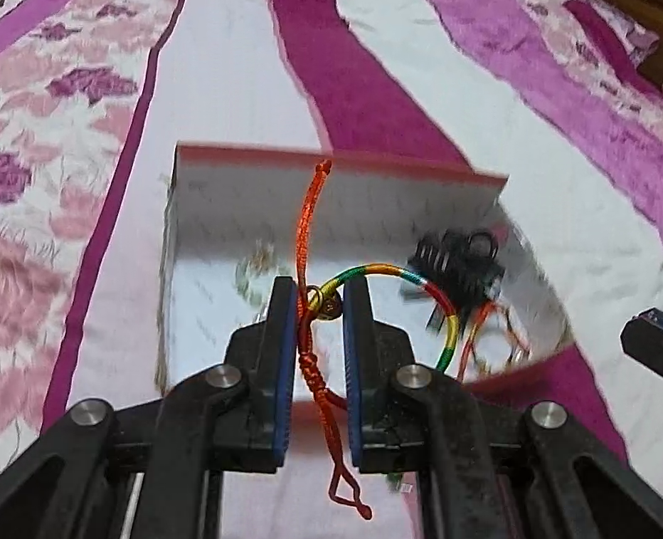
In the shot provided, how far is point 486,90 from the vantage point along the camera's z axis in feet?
2.372

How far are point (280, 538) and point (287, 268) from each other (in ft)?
0.644

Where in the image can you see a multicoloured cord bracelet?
(421, 301)

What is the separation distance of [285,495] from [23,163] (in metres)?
0.349

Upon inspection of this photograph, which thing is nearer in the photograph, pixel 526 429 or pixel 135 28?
pixel 526 429

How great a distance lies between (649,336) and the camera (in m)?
0.150

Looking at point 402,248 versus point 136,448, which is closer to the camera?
point 136,448

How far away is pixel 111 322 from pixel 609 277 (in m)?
0.462

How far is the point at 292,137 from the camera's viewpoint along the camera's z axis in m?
0.462

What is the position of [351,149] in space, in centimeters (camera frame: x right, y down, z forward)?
(2.2, -13.3, 47.2)

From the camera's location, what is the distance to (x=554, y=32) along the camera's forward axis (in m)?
1.141

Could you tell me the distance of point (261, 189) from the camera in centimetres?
31.3

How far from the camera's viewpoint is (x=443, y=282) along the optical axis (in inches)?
13.59

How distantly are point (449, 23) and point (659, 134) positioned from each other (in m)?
0.623

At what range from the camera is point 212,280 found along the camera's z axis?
1.008ft

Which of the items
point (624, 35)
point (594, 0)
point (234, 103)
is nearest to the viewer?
point (234, 103)

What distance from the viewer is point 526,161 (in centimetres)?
54.8

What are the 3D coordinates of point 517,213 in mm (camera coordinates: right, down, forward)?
(206, -56, 451)
